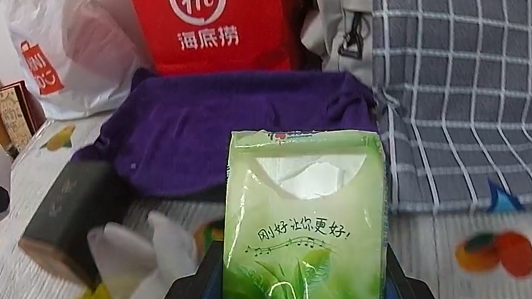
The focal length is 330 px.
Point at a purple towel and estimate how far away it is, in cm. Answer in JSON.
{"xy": [166, 140], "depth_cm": 41.3}
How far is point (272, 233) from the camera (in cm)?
10.3
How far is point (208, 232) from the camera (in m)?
0.312
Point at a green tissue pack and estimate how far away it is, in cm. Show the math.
Pixel: (307, 198)
Edge pixels: (224, 240), (385, 247)
Apparent size = sqrt((385 - 224)**2 + (247 - 240)**2) = 161 px
Real size ~ 5.1 cm
Depth = focal length * real size / apparent size = 330 * 5.1 / 161 = 10.5 cm
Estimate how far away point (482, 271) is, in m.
0.250
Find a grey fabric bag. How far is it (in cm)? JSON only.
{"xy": [337, 1], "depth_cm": 39.2}
